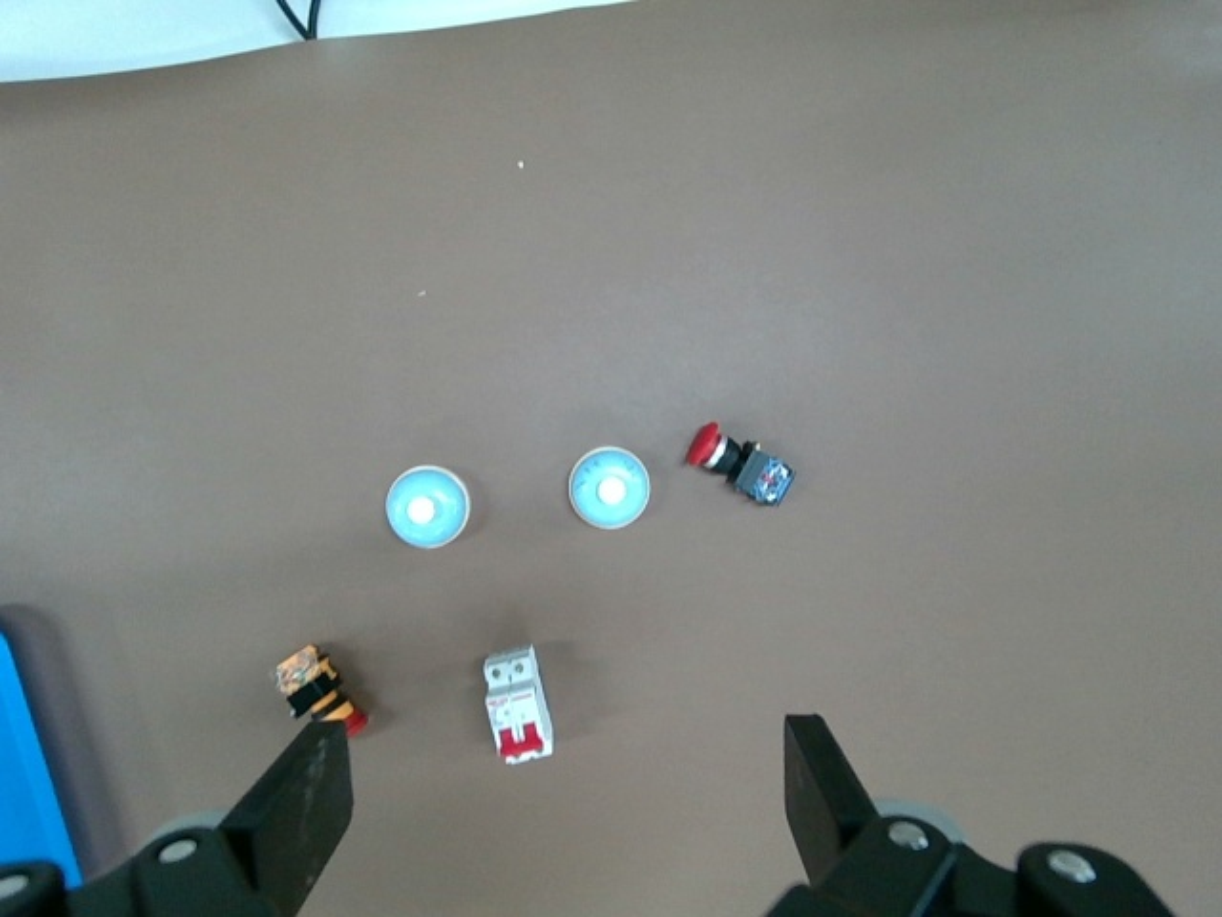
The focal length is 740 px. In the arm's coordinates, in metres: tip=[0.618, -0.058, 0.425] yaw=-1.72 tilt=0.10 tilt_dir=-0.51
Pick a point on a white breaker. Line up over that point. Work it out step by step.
White breaker: at (520, 717)
Going straight down, the gripper lands at: (577, 527)
Offset right in the image ≈ -0.043 m
Offset up in the image ≈ -0.129 m
Image right, in the arm's axes = (cos(yaw), sin(yaw)) = (cos(-1.72), sin(-1.72)) = (-0.149, -0.989)
Image up, in the arm's axes = (-sin(yaw), cos(yaw)) = (0.989, -0.149)
Move = offset right × image right + offset up × image up = -0.043 × (-0.149, -0.989) + (-0.129) × (0.989, -0.149) = (-0.121, 0.062) m
New position = tip + move = (0.618, -0.058) + (-0.121, 0.062) = (0.497, 0.004) m
Length of the move = √((-0.121)² + 0.062²) = 0.136 m
Lined up to begin with (within 0.02 m)? 0.136 ≥ 0.02, so no
